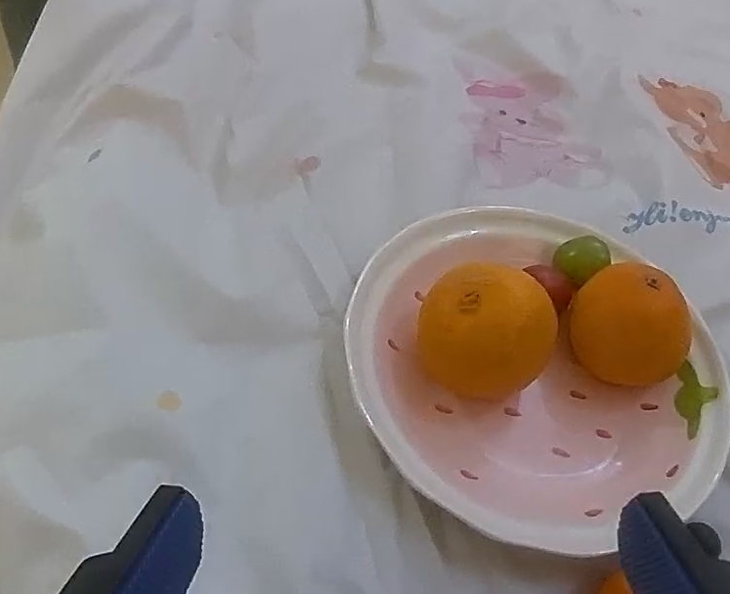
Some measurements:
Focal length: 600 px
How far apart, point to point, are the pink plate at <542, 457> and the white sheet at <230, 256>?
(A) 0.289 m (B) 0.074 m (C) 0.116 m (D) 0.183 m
(D)
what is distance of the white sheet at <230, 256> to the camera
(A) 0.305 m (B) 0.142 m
(A)
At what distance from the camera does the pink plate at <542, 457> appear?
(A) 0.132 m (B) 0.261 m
(B)
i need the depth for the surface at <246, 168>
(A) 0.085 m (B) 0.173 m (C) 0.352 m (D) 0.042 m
(C)
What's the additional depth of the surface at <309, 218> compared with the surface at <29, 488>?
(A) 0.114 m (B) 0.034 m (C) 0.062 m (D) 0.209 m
(A)
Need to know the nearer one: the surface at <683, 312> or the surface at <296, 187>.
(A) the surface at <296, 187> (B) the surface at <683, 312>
(B)
